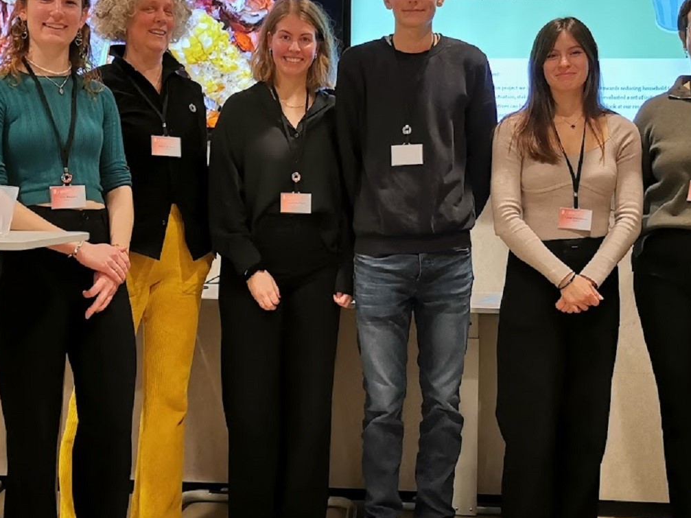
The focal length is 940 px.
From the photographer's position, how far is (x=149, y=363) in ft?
9.80

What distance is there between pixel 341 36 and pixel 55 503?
193 cm

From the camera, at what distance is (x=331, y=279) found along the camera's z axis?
2.79 m

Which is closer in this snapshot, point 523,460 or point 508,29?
point 523,460

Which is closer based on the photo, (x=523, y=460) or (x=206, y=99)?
(x=523, y=460)

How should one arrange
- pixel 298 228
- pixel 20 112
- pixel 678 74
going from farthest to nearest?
pixel 678 74
pixel 298 228
pixel 20 112

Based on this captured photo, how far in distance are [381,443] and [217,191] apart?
2.90 ft

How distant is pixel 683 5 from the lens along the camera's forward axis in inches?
101

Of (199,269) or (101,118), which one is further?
(199,269)

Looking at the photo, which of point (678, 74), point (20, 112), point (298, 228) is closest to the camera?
point (20, 112)

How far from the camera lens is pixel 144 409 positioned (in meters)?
3.02

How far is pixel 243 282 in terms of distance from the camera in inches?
110

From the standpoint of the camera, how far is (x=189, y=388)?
3761 mm

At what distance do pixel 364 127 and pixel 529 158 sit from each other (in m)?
0.50

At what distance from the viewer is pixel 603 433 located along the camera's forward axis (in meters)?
2.57

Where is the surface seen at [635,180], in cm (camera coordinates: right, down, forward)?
(80, -22, 254)

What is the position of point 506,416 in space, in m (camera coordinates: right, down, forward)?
(0.45, 0.44, 2.62)

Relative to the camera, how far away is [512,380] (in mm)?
2599

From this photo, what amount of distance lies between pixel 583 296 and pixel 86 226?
1.28 metres

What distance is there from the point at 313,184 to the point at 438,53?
522 millimetres

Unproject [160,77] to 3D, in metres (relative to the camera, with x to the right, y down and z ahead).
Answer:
(-0.56, -0.56, 2.95)

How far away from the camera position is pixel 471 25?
3413 mm

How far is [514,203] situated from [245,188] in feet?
2.63
